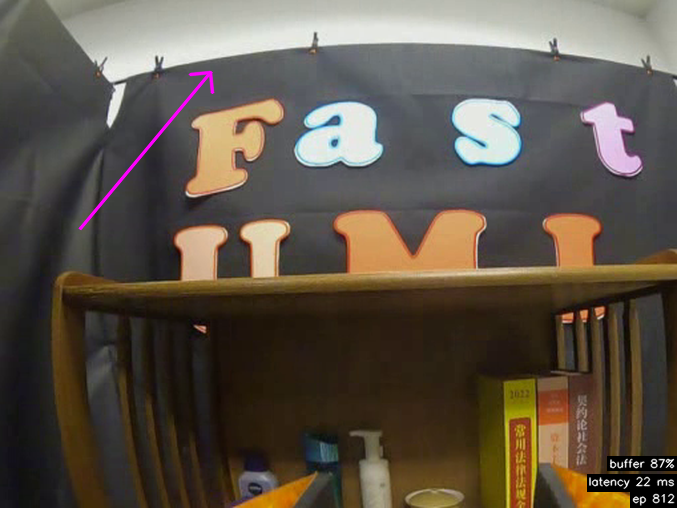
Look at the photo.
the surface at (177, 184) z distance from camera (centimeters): 121
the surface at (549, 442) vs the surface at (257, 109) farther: surface at (257, 109)
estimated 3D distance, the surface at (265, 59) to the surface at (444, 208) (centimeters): 86
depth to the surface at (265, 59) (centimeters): 134
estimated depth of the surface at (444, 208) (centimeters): 111
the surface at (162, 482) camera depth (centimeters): 45
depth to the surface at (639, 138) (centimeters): 116
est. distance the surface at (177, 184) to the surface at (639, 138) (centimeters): 146
